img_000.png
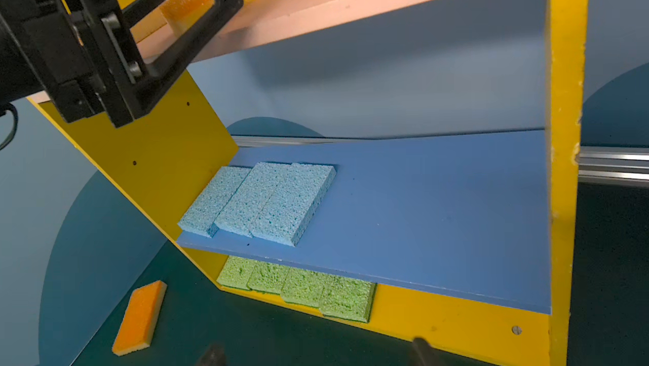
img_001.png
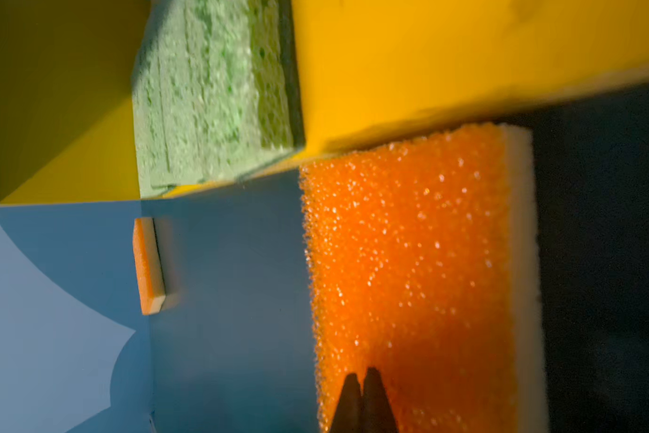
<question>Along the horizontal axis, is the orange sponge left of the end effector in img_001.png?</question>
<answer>no</answer>
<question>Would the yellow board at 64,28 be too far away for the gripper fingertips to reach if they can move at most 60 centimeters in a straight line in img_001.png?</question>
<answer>no</answer>
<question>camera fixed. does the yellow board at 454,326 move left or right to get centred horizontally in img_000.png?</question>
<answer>left</answer>
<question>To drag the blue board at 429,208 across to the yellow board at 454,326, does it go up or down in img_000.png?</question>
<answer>down</answer>
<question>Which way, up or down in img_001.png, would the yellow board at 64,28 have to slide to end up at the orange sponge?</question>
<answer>down</answer>
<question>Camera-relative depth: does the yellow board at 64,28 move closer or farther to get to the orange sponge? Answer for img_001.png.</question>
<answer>closer</answer>
